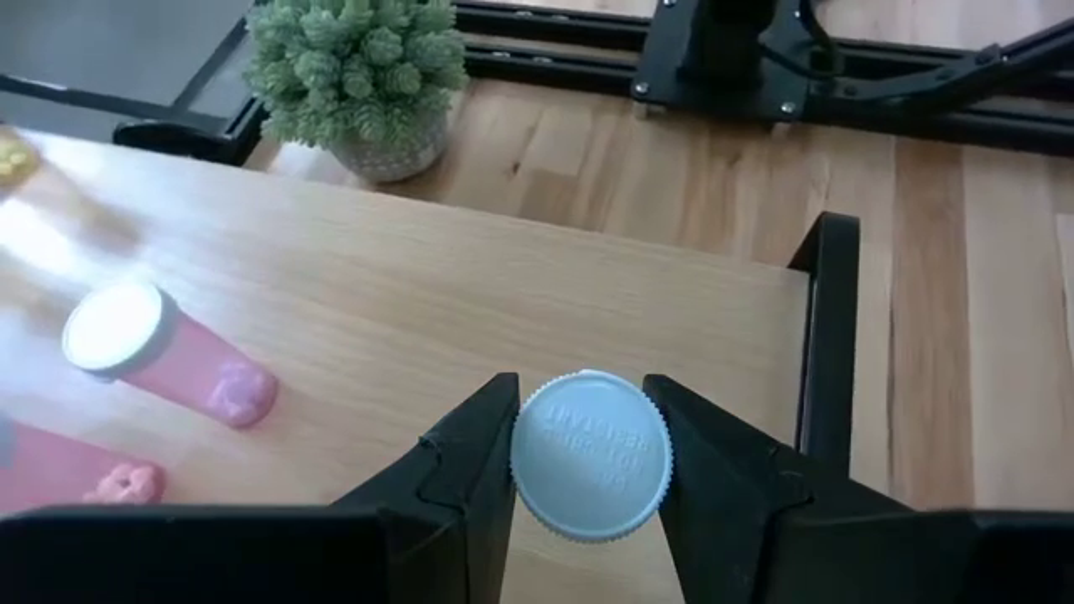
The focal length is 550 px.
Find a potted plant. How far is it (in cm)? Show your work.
Position in the image: (356, 72)
Edge pixels: (254, 90), (448, 90)
Size in the image = 448 - 254 = 194 px
Real size ≈ 12.4 cm
Distance from the camera = focal length * real size / size in the image = 550 * 12.4 / 194 = 35.2 cm
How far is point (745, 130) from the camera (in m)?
0.41
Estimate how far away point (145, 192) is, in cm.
24.2
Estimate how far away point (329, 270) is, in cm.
21.2
